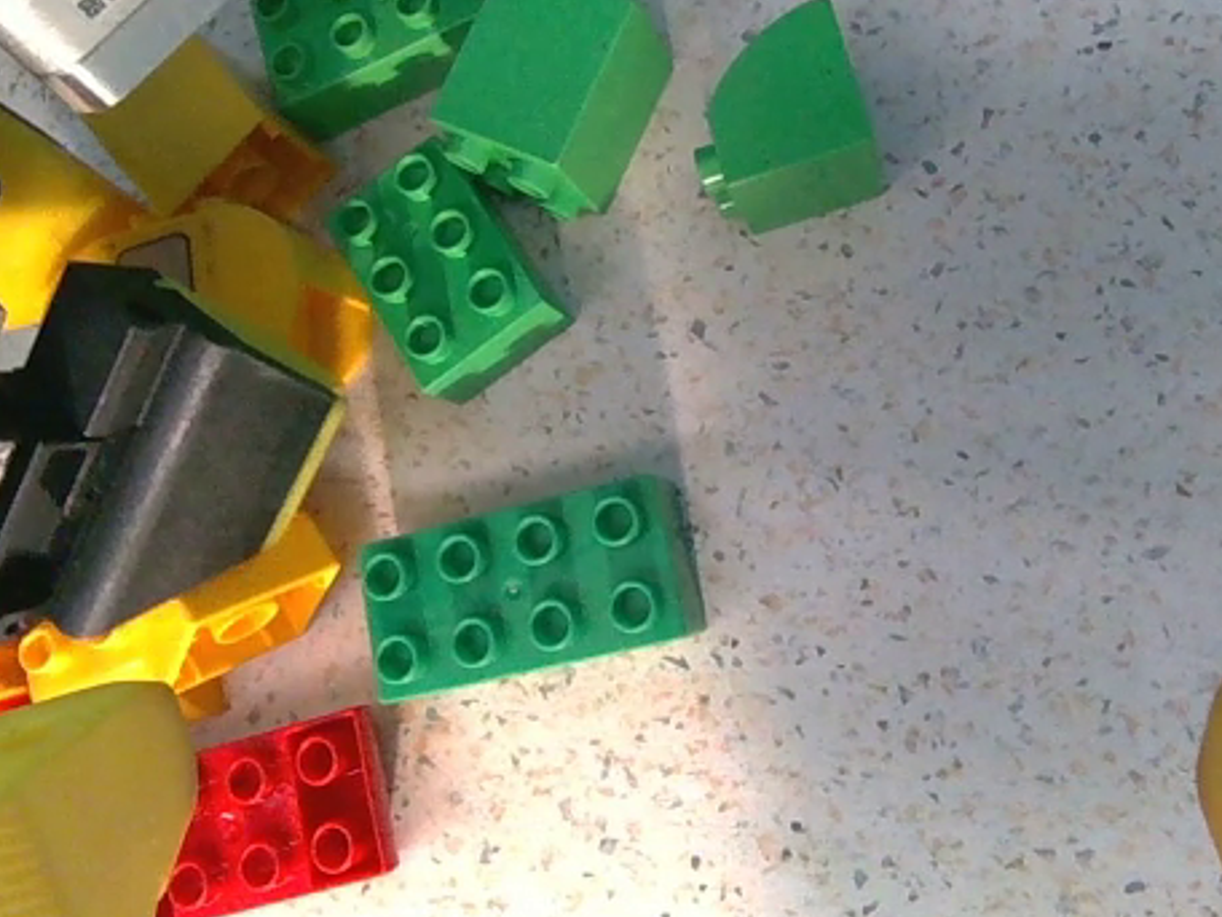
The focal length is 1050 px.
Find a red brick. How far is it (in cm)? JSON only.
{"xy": [282, 819], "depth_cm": 20.5}
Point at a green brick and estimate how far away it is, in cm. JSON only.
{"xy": [526, 591], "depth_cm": 20.1}
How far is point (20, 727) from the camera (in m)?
0.080
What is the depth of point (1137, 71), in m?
0.213
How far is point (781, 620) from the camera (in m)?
0.209
